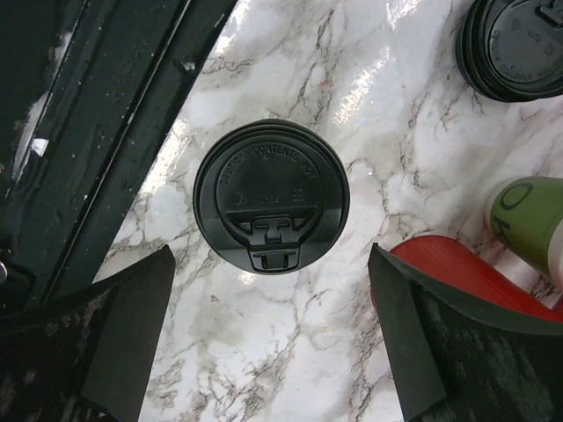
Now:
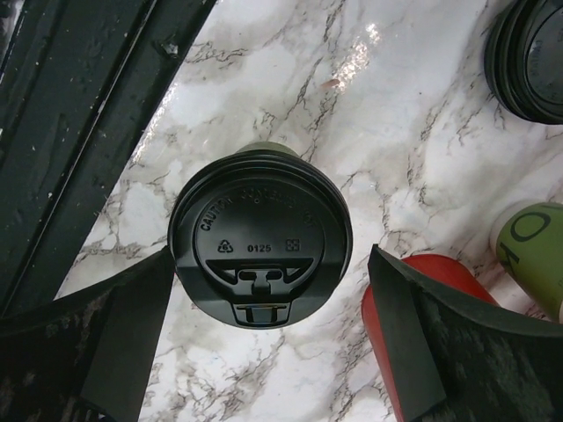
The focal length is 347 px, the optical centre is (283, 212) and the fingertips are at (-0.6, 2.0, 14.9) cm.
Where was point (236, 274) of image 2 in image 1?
[251, 226]
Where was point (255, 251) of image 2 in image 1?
[267, 202]
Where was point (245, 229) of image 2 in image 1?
[258, 182]
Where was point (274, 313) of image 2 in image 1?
[285, 259]
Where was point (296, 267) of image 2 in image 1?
[302, 217]
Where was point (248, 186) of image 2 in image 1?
[258, 144]
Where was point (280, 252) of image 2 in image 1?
[287, 202]
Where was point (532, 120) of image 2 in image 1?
[505, 100]
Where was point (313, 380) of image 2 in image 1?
[330, 372]
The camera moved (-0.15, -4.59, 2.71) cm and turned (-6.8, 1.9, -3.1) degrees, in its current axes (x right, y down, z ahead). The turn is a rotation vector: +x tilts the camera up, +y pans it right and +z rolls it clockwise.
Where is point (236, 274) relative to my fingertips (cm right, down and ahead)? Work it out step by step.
In image 1: (251, 226)
Lens distortion: small
Without the rotation = (251, 226) rotated by (6.8, -1.9, 3.1) degrees = (240, 183)
Parallax in y = 183 − 274 = -91 px
Pixels from centre = 183 − 212 = -29 px
Depth = (focal length × move down − pixels from centre × move ahead) / parallax = (347 × (-4.59) − (-29) × 2.71) / (-91) = (-1592.73 − (-78.59)) / (-91) = -1514.14 / (-91) = 16.6 cm
Right of the camera = (x − centre x) × depth / focal length = (236 − 283) × 16.6 / 347 = -2.2 cm
Down from the camera = (y − centre y) × depth / focal length = (274 − 212) × 16.6 / 347 = 3.0 cm
From the fingertips = (right, down, depth) − fingertips = (-2.2, 3.0, 16.6) − (-0.6, 2.0, 14.9) = (-1.6, 1.0, 1.7) cm
Would the fingertips close on that exact spot? no
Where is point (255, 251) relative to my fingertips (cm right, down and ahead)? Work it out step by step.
In image 1: (267, 202)
Lens distortion: small
Without the rotation = (267, 202) rotated by (6.8, -1.9, 3.1) degrees = (257, 159)
Parallax in y = 159 − 251 = -92 px
Pixels from centre = 159 − 212 = -53 px
Depth = (focal length × move down − pixels from centre × move ahead) / parallax = (347 × (-4.59) − (-53) × 2.71) / (-92) = (-1592.73 − (-143.63)) / (-92) = -1449.1 / (-92) = 15.8 cm
Right of the camera = (x − centre x) × depth / focal length = (255 − 283) × 15.8 / 347 = -1.3 cm
Down from the camera = (y − centre y) × depth / focal length = (251 − 212) × 15.8 / 347 = 1.8 cm
From the fingertips = (right, down, depth) − fingertips = (-1.3, 1.8, 15.8) − (-0.6, 2.0, 14.9) = (-0.7, -0.2, 0.9) cm
Would the fingertips close on that exact spot? maybe
